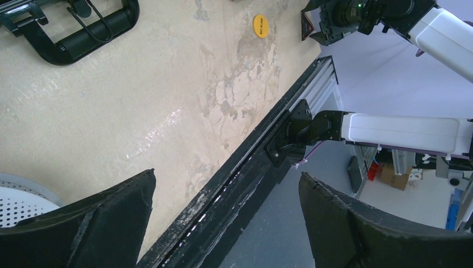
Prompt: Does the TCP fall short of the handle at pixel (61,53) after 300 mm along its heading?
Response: No.

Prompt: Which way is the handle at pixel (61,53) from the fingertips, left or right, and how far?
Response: About 192 mm left, I think.

